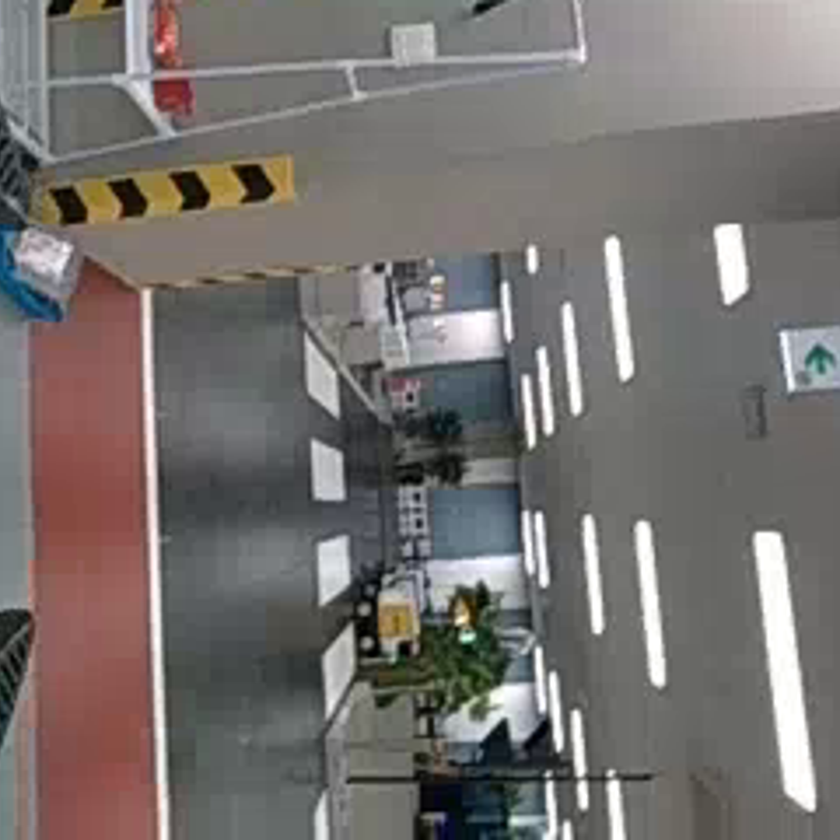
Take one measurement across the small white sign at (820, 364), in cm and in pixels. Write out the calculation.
Real size: about 22.8 cm
Edge pixels: (818, 326), (822, 389)
Size in the image = sqrt((822 - 818)^2 + (389 - 326)^2) = 63 px
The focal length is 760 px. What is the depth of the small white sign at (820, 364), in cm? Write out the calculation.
Distance = focal length * real size / size in the image = 760 * 22.8 / 63 = 275.0 cm
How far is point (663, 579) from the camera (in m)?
5.574
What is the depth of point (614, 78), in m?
1.993
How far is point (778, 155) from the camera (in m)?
2.134
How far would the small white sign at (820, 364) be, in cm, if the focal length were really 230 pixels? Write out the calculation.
Distance = focal length * real size / size in the image = 230 * 22.8 / 63 = 83.2 cm
